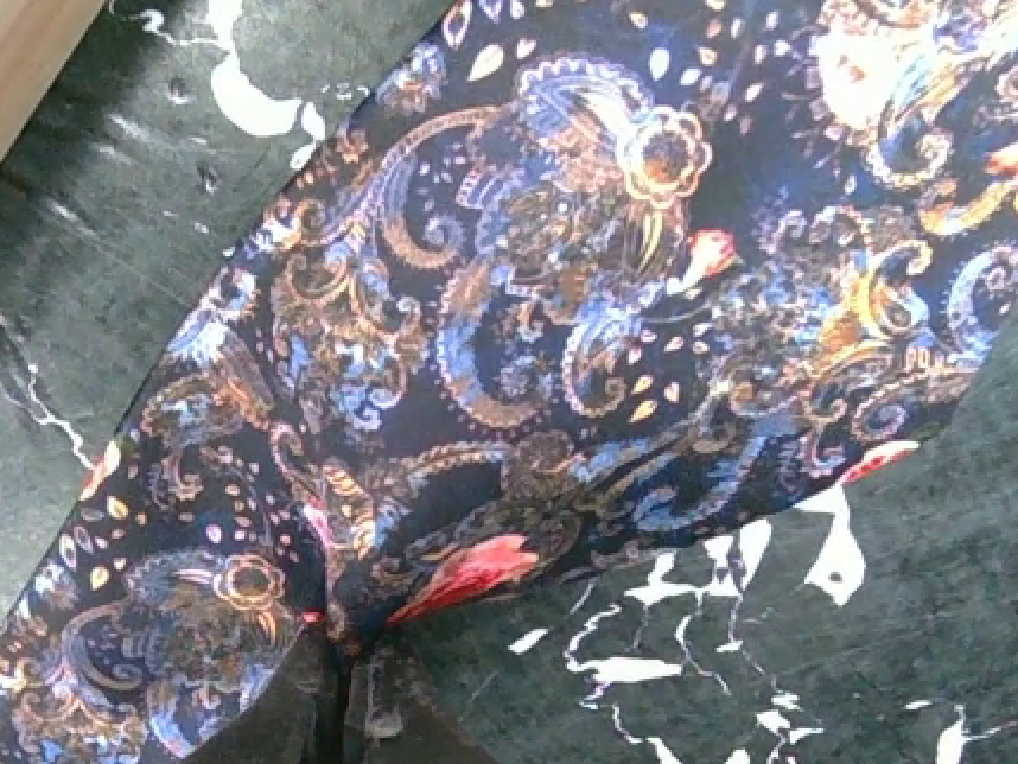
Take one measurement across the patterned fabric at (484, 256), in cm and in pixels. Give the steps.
Actual size ≈ 6.5 cm
Edge pixels: (401, 67), (620, 565)
Size in the image = √((620 - 401)² + (565 - 67)²) = 544 px
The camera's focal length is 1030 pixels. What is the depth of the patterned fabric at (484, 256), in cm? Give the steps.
Depth = focal length × actual size / size in the image = 1030 × 6.5 / 544 = 12.3 cm
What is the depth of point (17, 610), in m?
0.142
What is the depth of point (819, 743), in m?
0.161
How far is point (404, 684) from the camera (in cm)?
11.4
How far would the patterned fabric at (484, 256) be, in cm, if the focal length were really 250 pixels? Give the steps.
Depth = focal length × actual size / size in the image = 250 × 6.5 / 544 = 3.0 cm
